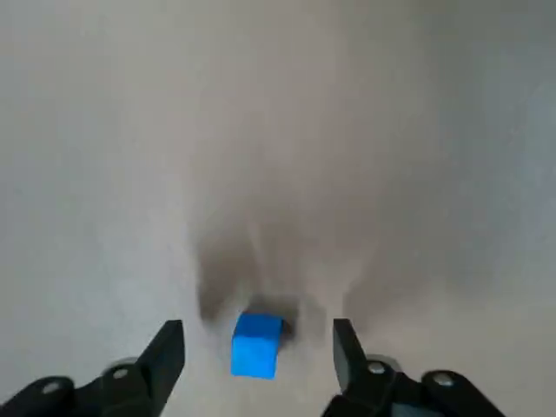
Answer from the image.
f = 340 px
1. How far from the camera would you say point (106, 288) is? I need it in metres. Number only.
0.165
2. Give a pixel on the small blue cube, and its distance along the optical axis in metres. If it isn't there, say None.
(256, 346), 0.136 m
3. Estimate the camera's range to point (152, 57). I need it in metres. Number only.
0.145
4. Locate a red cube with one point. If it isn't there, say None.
None
